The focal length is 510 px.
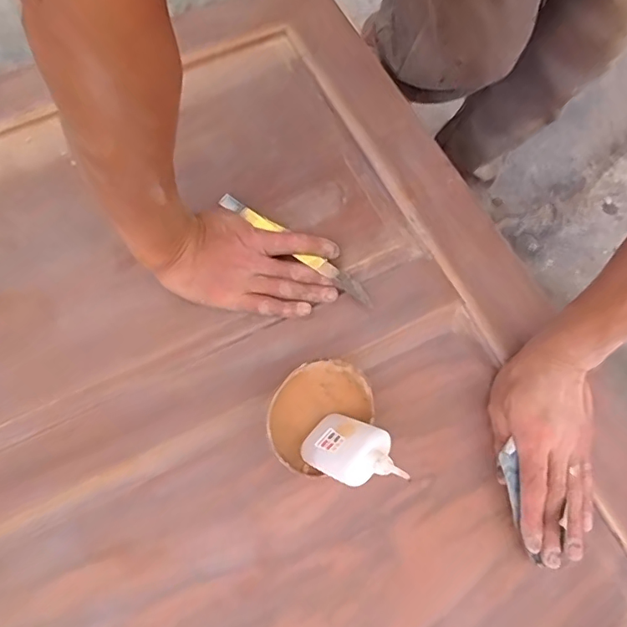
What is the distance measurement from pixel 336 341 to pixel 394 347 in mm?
56

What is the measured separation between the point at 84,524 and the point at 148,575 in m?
0.070

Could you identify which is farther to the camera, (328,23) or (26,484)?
(328,23)

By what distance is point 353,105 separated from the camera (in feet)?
1.985

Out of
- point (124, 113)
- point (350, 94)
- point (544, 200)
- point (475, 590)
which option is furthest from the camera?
point (544, 200)

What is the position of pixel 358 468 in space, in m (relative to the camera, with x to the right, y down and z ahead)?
(0.034, 0.118, 0.384)

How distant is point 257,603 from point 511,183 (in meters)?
0.957

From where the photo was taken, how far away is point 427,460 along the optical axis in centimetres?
45.6

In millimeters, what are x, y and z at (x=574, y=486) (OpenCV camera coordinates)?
(220, 147, 429)

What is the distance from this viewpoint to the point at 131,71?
274 mm

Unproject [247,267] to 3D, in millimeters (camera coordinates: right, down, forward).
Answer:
(-62, -43, 485)

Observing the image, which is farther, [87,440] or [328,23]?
[328,23]

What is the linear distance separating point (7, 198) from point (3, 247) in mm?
61

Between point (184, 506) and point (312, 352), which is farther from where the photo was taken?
point (312, 352)

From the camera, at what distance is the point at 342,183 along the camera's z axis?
0.559 meters

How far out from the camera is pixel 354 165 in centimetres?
57.3

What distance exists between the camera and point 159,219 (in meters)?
0.410

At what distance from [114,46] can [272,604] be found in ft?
1.326

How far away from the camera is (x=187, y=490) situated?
442mm

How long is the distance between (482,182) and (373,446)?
66.9cm

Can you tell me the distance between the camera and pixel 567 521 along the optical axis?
412 millimetres

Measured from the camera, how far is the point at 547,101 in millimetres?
722

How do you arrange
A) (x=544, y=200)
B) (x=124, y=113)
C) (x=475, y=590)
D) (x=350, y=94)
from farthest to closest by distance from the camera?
(x=544, y=200) → (x=350, y=94) → (x=475, y=590) → (x=124, y=113)
